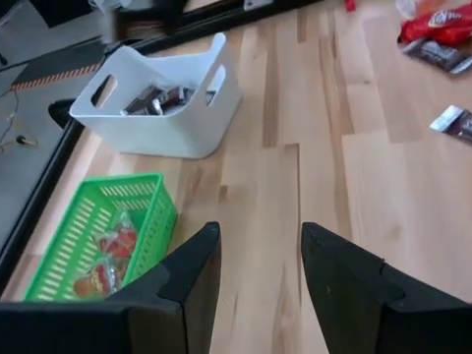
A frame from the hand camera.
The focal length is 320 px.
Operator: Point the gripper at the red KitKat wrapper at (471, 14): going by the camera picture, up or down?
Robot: Up.
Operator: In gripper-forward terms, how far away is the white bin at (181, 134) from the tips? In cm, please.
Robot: Around 24.5 cm.
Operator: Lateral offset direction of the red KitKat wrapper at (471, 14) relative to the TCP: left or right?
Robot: Right.
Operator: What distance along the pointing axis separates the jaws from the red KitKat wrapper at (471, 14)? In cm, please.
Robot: Around 27.6 cm.
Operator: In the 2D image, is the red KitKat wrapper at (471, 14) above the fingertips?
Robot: Yes.
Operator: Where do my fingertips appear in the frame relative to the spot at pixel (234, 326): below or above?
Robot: Above.
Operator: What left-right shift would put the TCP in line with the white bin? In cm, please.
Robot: 6.7 cm to the left.
